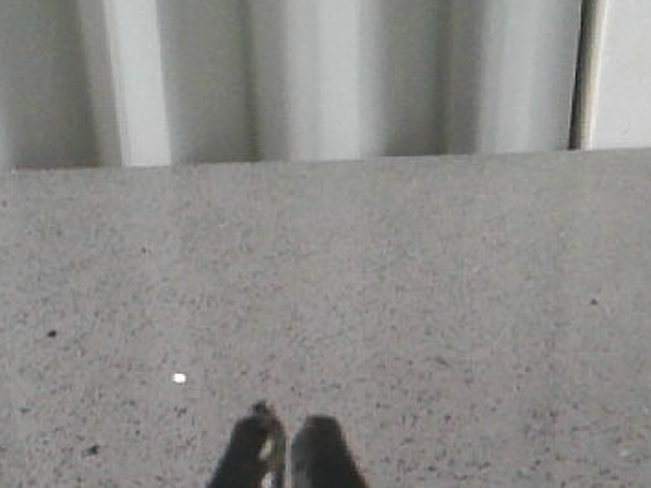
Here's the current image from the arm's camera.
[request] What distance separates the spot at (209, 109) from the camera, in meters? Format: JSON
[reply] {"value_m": 0.619}
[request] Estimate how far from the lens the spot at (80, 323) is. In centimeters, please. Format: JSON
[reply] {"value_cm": 42.7}
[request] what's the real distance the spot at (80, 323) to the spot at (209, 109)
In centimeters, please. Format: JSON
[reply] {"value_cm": 23.5}
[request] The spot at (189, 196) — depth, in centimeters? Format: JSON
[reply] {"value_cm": 56.4}
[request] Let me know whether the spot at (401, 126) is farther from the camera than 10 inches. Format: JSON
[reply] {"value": true}
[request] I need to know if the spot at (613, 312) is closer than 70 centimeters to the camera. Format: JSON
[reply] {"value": true}
